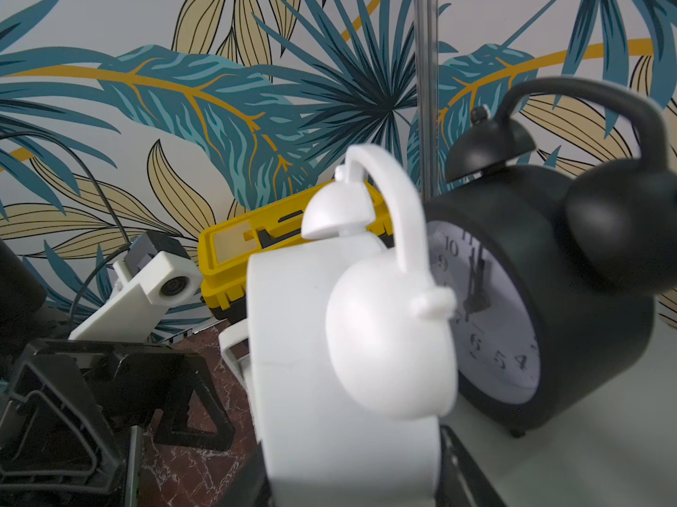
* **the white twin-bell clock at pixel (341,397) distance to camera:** 0.075 m
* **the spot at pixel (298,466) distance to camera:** 0.072 m
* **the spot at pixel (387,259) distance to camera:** 0.077 m
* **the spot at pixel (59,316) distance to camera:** 0.283 m
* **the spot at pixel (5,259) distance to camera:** 0.240 m
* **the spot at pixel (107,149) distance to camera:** 0.541 m
